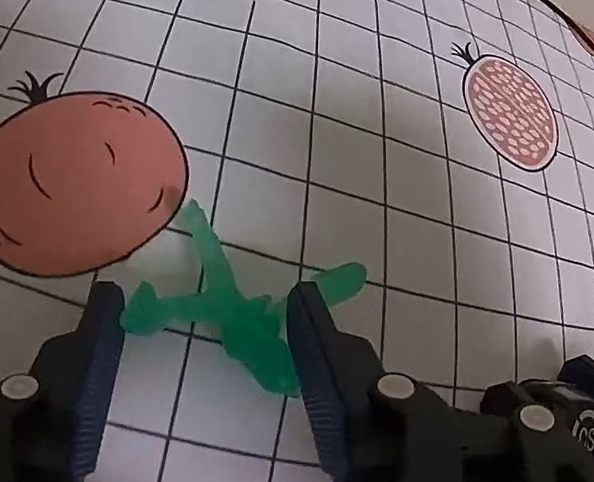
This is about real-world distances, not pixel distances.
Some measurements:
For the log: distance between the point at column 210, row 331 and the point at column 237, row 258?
Roughly 2.4 centimetres.
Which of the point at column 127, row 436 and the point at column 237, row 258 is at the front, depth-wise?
The point at column 127, row 436.
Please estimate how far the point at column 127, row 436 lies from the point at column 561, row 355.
Roughly 16.1 centimetres.
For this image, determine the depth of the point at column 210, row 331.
Roughly 13.4 centimetres.
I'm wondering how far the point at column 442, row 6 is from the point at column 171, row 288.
Roughly 20.4 centimetres.
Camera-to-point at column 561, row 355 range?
Roughly 17.5 centimetres.
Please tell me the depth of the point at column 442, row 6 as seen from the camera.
Roughly 23.4 centimetres.
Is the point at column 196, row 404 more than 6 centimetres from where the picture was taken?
Yes.
